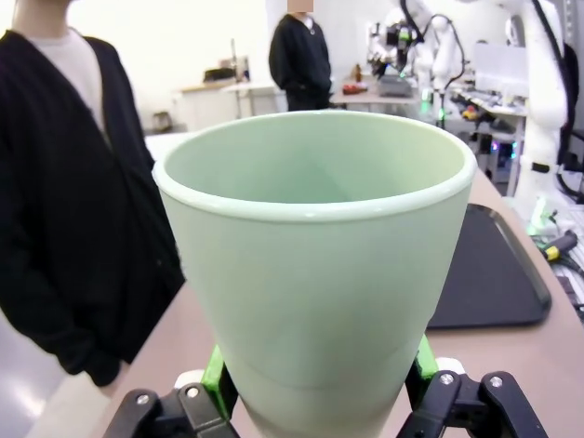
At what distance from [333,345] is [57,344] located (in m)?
0.577

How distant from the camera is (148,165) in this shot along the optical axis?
2.154 feet

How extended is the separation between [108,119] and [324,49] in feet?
7.589

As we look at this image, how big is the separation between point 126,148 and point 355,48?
4.889 meters

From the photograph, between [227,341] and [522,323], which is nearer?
[227,341]

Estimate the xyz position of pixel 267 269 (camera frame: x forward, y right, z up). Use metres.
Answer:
(0.061, -0.004, -0.009)

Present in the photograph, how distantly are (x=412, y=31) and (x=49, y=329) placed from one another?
114.5 cm

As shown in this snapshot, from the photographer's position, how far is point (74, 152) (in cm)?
45.4

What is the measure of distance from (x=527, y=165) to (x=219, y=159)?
958mm

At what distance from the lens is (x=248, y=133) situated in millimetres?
104

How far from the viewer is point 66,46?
0.457 m

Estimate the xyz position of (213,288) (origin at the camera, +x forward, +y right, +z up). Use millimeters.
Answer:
(70, -17, -15)

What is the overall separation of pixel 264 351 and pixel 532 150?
3.182 feet

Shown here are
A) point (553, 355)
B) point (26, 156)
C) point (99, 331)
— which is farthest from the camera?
point (99, 331)

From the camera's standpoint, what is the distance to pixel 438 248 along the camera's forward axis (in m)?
0.066

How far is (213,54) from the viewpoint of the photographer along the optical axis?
4564mm

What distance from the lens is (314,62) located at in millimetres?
2335

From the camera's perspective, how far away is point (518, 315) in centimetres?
37.0

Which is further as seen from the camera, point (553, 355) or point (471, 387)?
point (553, 355)

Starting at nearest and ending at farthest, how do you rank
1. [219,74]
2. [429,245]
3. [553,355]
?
[429,245], [553,355], [219,74]

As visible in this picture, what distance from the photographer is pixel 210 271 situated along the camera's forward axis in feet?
0.221

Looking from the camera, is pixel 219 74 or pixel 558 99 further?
pixel 219 74

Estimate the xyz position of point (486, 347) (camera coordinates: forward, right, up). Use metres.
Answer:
(0.344, 0.237, -0.155)
